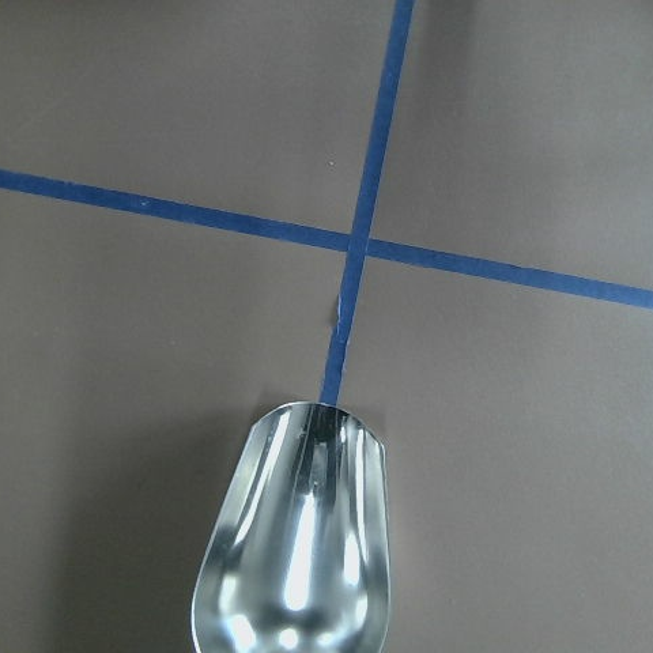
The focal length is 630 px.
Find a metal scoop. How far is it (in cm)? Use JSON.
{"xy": [295, 574], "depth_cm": 31.8}
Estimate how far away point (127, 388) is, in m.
0.342
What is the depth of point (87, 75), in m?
0.339
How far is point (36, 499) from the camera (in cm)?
34.2
